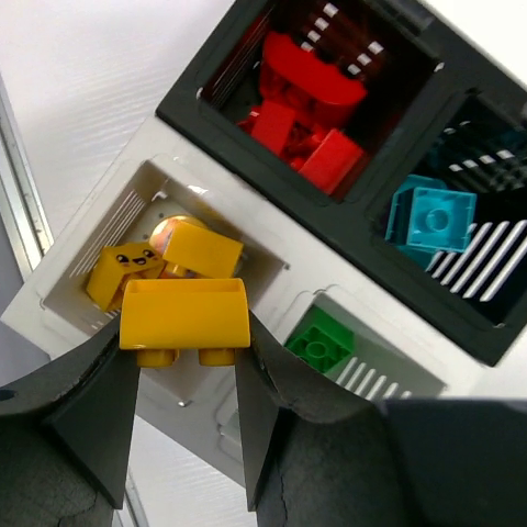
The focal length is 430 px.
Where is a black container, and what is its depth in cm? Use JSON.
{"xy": [443, 115], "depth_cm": 18.2}
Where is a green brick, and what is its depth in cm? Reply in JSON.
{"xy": [321, 340], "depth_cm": 26.7}
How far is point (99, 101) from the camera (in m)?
0.301
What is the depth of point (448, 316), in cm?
18.9
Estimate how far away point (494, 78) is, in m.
0.184
